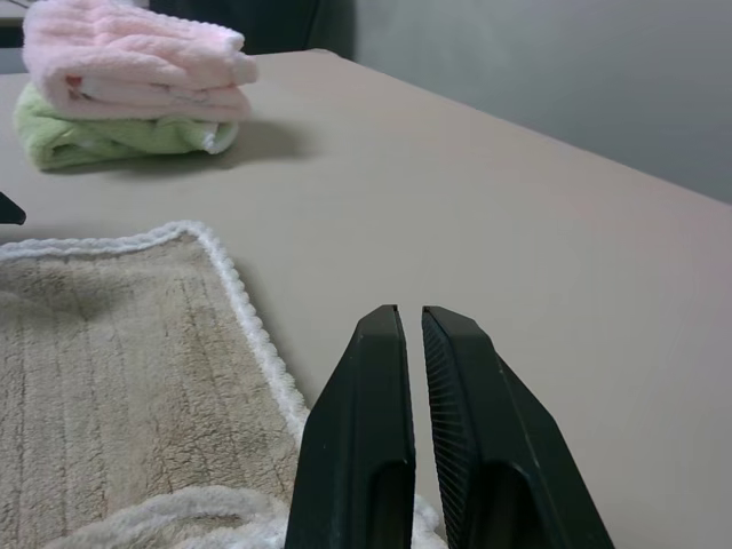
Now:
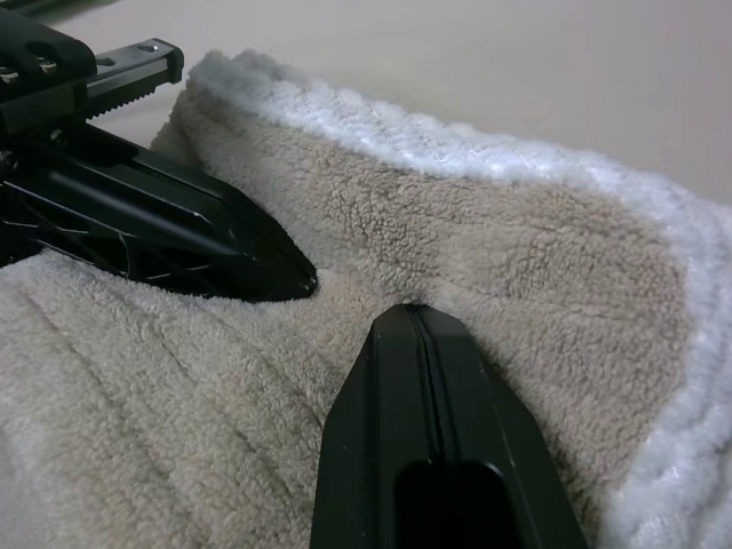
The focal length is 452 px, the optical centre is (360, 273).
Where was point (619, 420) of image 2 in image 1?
out of view
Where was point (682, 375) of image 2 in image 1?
out of view
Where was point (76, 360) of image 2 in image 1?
out of view
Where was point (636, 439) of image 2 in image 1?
out of view
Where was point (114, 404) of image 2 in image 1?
out of view
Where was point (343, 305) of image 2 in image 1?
out of view
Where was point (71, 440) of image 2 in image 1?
out of view
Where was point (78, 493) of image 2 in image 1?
out of view
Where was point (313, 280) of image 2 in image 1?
out of view
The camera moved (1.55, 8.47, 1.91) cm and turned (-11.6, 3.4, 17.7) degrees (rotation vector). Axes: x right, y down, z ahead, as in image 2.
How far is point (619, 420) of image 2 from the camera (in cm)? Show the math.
Same point in image 1: out of view, so can't triangulate
Depth by eye ≈ 6.9 cm
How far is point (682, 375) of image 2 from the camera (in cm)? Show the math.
Same point in image 1: out of view, so can't triangulate
Depth by eye ≈ 6.8 cm
